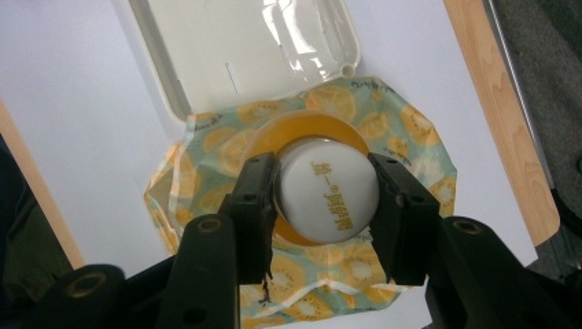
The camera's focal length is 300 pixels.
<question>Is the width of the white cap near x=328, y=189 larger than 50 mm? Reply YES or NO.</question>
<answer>NO.</answer>
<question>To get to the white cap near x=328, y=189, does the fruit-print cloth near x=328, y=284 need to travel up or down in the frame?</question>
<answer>Up.</answer>
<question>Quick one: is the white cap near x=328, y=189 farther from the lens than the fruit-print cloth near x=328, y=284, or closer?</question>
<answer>Closer.</answer>
